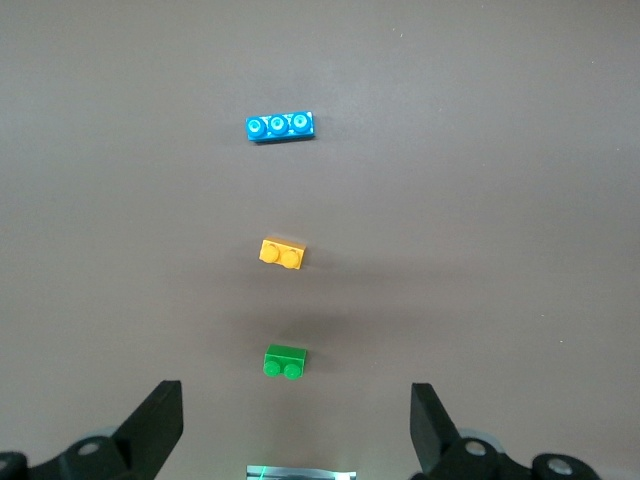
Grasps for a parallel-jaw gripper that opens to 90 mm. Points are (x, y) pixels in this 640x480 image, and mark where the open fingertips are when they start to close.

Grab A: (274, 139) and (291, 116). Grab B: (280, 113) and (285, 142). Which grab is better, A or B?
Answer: B

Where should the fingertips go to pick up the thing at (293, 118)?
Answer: [[280, 110], [284, 146]]

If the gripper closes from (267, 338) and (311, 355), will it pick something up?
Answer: No

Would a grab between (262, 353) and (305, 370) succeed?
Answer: Yes

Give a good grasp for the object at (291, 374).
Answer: [[282, 376], [290, 341]]

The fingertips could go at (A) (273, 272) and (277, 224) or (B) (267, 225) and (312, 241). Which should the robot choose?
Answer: A

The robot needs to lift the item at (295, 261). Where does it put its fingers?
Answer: [[279, 266], [287, 235]]

